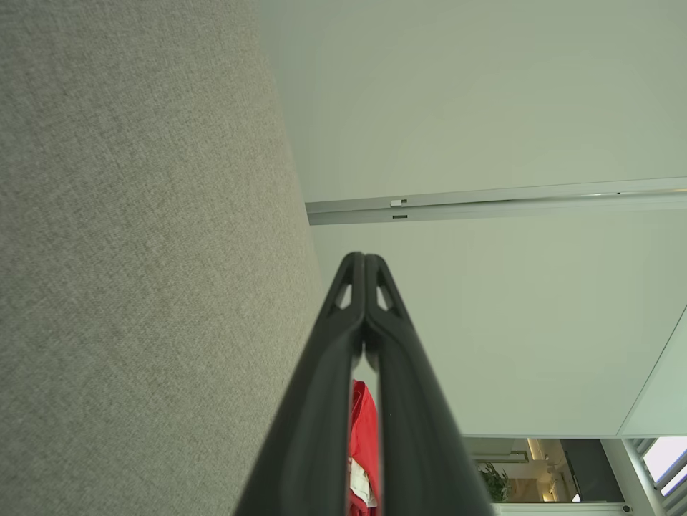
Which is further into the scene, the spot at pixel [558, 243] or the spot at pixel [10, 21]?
the spot at pixel [558, 243]

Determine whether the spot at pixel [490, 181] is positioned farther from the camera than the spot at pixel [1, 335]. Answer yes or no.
yes

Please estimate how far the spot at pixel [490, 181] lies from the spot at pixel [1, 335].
80.2 cm

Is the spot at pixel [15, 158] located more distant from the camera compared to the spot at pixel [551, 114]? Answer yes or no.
no

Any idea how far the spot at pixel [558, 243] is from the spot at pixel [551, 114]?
32.4 cm

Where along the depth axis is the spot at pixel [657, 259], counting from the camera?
81.3 cm

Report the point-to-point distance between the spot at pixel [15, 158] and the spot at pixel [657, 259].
112.1 cm

